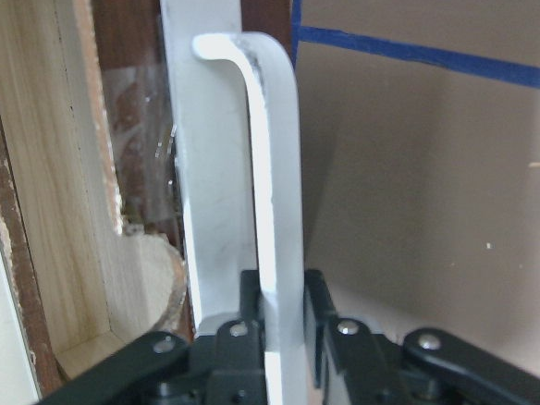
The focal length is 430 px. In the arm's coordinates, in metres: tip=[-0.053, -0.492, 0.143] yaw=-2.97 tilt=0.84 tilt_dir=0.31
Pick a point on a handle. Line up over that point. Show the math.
Handle: at (271, 179)
Where the gripper would land: (461, 201)
Error right in the image: about 0.013 m (measured in the arm's xy plane; from this camera angle, the point appears left of the landing spot)
Error up in the image: about 0.051 m
Image right, in the arm's axes = (cos(yaw), sin(yaw)) = (cos(-2.97), sin(-2.97)) = (-0.985, -0.171)
Image up, in the arm's axes = (-sin(yaw), cos(yaw)) = (0.171, -0.985)
Move = error right * image right + error up * image up = 0.013 * (-0.985, -0.171) + 0.051 * (0.171, -0.985) = (-0.004, -0.052) m
Target = tip + move = (-0.053, -0.492) + (-0.004, -0.052) = (-0.057, -0.544) m
Distance to move = sqrt((-0.004)^2 + (-0.052)^2) = 0.052 m
Lined up already (within 0.02 m)? 0.052 >= 0.02, so no
